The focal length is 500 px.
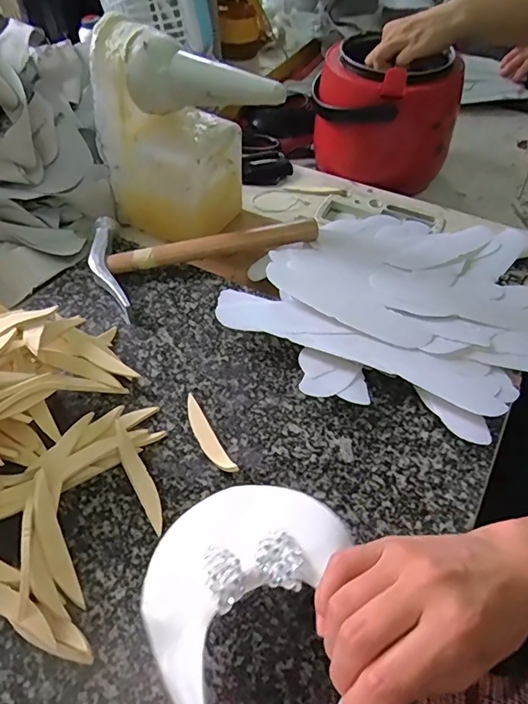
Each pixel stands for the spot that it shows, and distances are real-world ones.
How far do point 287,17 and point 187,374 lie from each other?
2.894 feet

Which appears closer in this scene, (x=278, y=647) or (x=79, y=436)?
(x=278, y=647)

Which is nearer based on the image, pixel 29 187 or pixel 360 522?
pixel 360 522

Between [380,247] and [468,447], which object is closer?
[468,447]

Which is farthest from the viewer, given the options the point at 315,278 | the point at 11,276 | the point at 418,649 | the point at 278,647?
the point at 11,276

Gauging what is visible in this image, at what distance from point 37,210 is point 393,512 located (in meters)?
0.52

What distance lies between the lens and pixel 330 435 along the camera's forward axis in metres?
0.40

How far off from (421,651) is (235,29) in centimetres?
105.9

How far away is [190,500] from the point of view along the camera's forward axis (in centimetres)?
36.8

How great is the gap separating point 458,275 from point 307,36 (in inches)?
28.66

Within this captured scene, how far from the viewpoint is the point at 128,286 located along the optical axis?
0.52 metres

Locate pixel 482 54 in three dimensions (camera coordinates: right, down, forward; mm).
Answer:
(381, -518, 869)

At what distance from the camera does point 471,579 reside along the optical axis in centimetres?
24.5

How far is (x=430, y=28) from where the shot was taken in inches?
22.24

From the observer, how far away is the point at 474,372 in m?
0.42

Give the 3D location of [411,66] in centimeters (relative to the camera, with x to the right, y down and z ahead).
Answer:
(20.4, -39.2, 68.5)

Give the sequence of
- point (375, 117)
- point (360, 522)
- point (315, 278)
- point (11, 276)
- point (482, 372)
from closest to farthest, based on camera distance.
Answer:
point (360, 522) → point (482, 372) → point (315, 278) → point (11, 276) → point (375, 117)

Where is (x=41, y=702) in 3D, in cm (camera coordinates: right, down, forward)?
(-12.9, 20.4, 29.0)

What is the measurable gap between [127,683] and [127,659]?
0.50 inches

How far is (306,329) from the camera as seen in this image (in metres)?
0.44

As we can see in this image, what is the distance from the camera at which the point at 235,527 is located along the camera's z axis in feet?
1.01

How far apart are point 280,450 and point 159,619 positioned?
15.1 centimetres

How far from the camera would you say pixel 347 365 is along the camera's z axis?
0.42 meters
